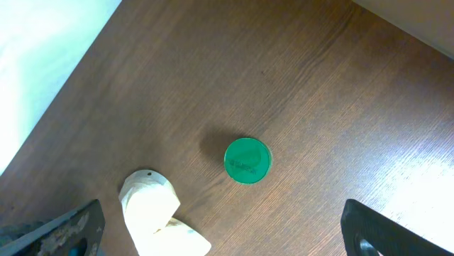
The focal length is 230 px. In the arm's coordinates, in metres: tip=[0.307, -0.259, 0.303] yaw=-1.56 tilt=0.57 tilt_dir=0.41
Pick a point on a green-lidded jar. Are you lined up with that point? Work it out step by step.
Green-lidded jar: pixel (248, 156)
Where the gripper would land: (266, 167)
Error right in the picture: about -0.024 m
Error up in the picture: about 0.015 m
Picture right, in the arm's axes = (cos(yaw), sin(yaw)) = (cos(-1.56), sin(-1.56)) = (0.011, -1.000)
Picture up, in the arm's axes = (-sin(yaw), cos(yaw)) = (1.000, 0.011)
Move = error right * picture right + error up * picture up = -0.024 * (0.011, -1.000) + 0.015 * (1.000, 0.011) = (0.015, 0.024) m
Target = tip + move = (0.307, -0.259) + (0.015, 0.024) = (0.322, -0.235) m
Length of the move = sqrt(0.015^2 + 0.024^2) = 0.028 m
Lined up (within 0.02 m)? 0.028 >= 0.02, so no
